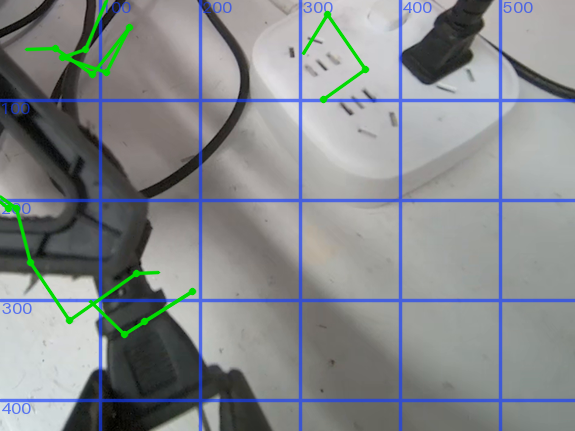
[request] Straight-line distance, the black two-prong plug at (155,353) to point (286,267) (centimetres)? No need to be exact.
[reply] approx. 11 centimeters
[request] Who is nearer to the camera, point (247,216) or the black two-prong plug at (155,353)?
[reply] the black two-prong plug at (155,353)
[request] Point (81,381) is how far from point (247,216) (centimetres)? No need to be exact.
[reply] approx. 10 centimeters
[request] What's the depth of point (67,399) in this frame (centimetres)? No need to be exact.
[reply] approx. 16 centimeters
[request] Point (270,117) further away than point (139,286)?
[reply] yes
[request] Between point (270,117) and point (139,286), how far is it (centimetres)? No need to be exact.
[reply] approx. 14 centimeters
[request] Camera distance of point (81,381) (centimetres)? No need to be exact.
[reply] approx. 16 centimeters
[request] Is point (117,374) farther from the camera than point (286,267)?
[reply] no
